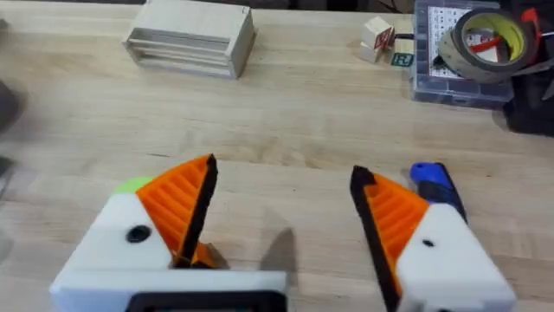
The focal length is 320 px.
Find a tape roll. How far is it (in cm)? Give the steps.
Pixel: (476, 68)
Opposite edges: (458, 74), (516, 19)
Span in the image = √((516 − 458)² + (74 − 19)²) = 80 px
Physical span ≈ 11.0 cm
Depth = focal length × physical span ÷ span in the image = 320 × 11.0 ÷ 80 = 44.0 cm
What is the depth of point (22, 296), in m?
0.384
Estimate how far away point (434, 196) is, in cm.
37.5
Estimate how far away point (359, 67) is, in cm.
51.3
